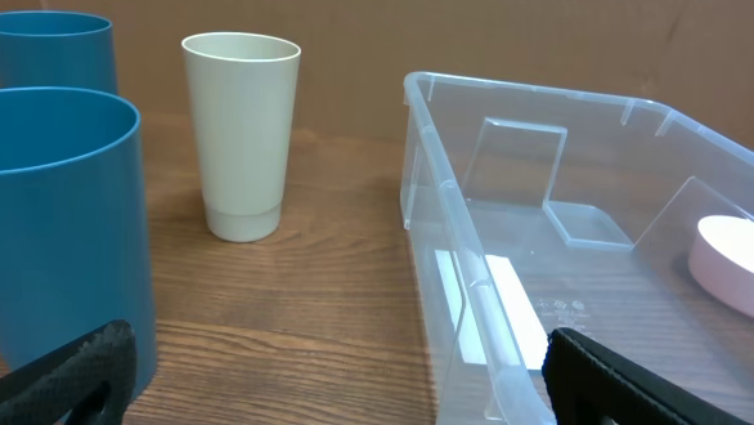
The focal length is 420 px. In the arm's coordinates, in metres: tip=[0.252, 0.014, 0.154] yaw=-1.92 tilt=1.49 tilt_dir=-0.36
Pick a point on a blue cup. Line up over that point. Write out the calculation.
Blue cup: at (49, 47)
Where the gripper would land: below the picture
Offset right in the picture ≈ -0.207 m
Offset up in the picture ≈ 0.236 m
Picture right, in the arm's axes = (cos(yaw), sin(yaw)) = (cos(-1.92), sin(-1.92)) = (-0.342, -0.940)
Picture up, in the arm's axes = (-sin(yaw), cos(yaw)) = (0.940, -0.342)
Move = offset right * picture right + offset up * picture up = -0.207 * (-0.342, -0.940) + 0.236 * (0.940, -0.342) = (0.293, 0.114) m
Target = tip + move = (0.252, 0.014) + (0.293, 0.114) = (0.545, 0.128) m
Length of the move = sqrt(0.293^2 + 0.114^2) = 0.314 m
Already lined up (within 0.02 m)? 0.314 >= 0.02, so no
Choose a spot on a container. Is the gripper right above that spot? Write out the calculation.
Container: at (566, 180)
Where the gripper would land: below the picture
Offset right in the picture ≈ 0.256 m
Offset up in the picture ≈ 0.329 m
Picture right, in the arm's axes = (cos(yaw), sin(yaw)) = (cos(-1.92), sin(-1.92)) = (-0.342, -0.940)
Picture up, in the arm's axes = (-sin(yaw), cos(yaw)) = (0.940, -0.342)
Move = offset right * picture right + offset up * picture up = 0.256 * (-0.342, -0.940) + 0.329 * (0.940, -0.342) = (0.222, -0.353) m
Target = tip + move = (0.252, 0.014) + (0.222, -0.353) = (0.474, -0.339) m
Length of the move = sqrt(0.222^2 + (-0.353)^2) = 0.417 m
Lined up (within 0.02 m)? 0.417 >= 0.02, so no
